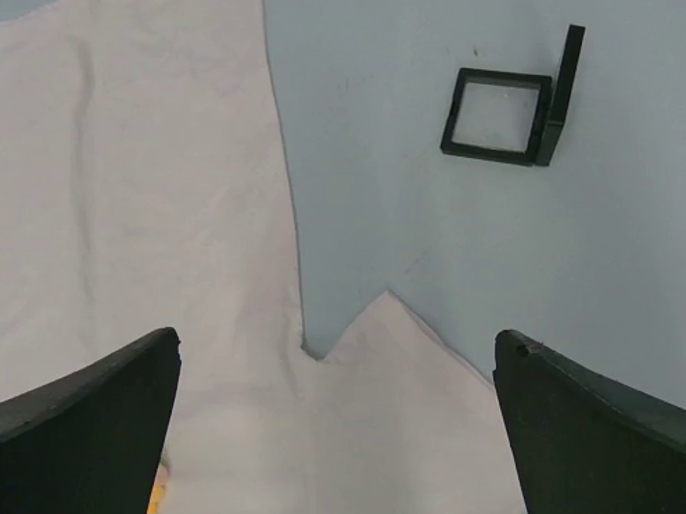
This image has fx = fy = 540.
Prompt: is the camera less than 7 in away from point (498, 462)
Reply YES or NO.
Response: NO

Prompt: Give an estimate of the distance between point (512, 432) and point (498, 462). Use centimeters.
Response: 25.3

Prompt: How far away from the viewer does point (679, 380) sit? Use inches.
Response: 13.5

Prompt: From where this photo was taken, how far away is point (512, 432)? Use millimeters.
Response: 131

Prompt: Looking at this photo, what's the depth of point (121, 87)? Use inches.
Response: 20.4

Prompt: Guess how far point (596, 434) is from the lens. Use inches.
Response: 3.5

